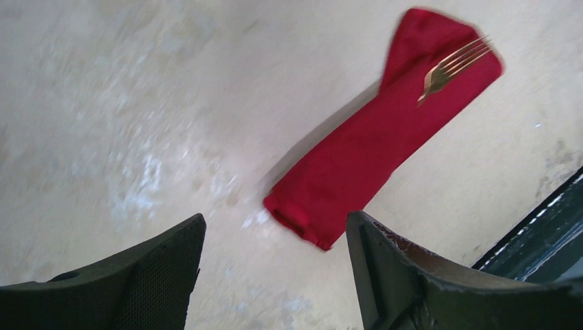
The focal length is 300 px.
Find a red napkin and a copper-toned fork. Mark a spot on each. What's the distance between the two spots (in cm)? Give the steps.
Red napkin: at (331, 183), depth ≈ 27.7 cm
Copper-toned fork: at (458, 61), depth ≈ 27.1 cm
Offset across the image ≈ 16.3 cm
Depth offset = 27.7 - 27.1 = 0.6 cm
Total distance = √(offset across the image² + depth offset²) = √(16.3² + 0.6²) = 16.3 cm
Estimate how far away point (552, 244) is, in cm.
39.1
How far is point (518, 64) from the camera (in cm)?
30.9
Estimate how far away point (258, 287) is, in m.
0.325
